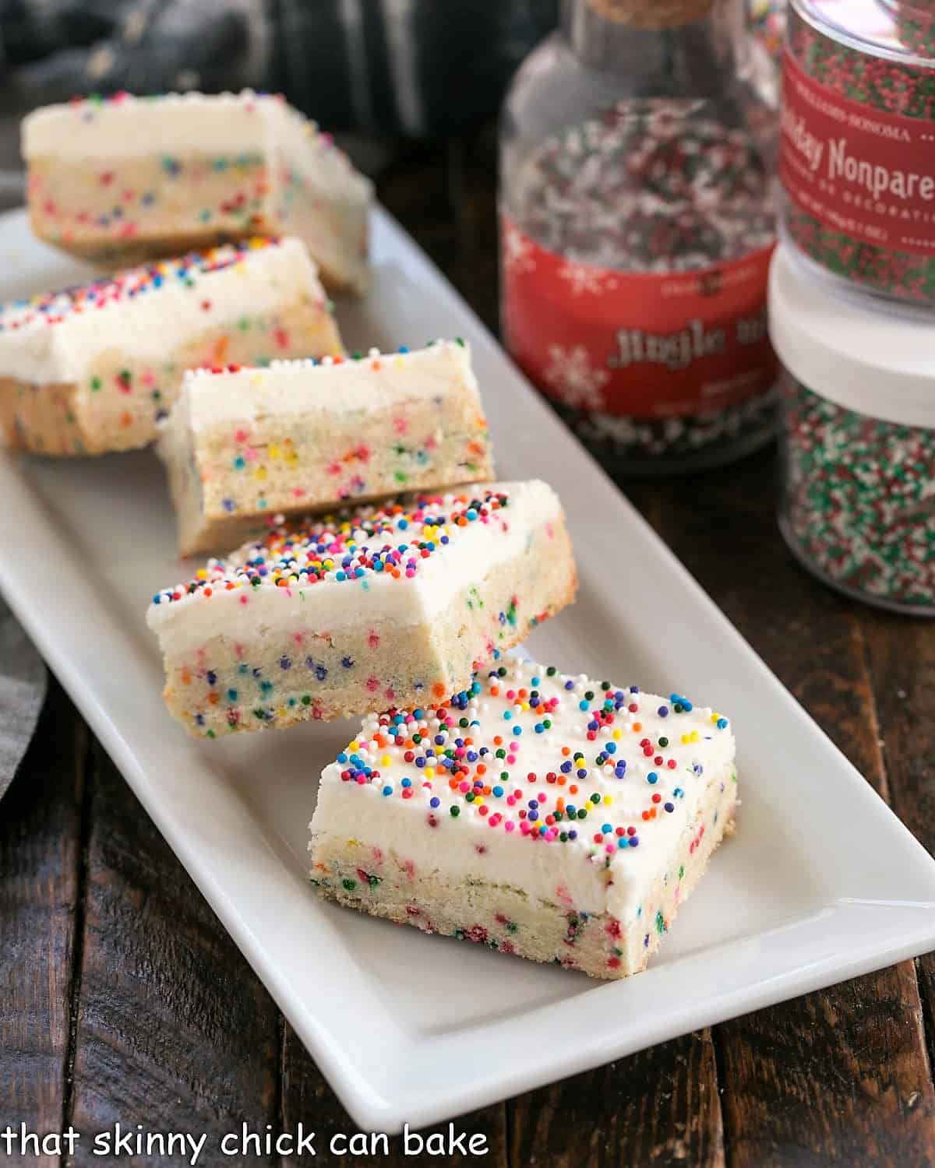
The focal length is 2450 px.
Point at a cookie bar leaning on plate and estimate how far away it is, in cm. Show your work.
Pixel: (361, 606)
Edge pixels: (168, 673), (568, 540)
Size in the image = √((568 − 168)² + (673 − 540)²) = 422 px
True size ≈ 6.9 cm
Depth = focal length × true size / size in the image = 2450 × 6.9 / 422 = 40.1 cm
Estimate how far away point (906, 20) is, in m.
0.401
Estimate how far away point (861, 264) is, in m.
0.416
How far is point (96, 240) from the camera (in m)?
0.476
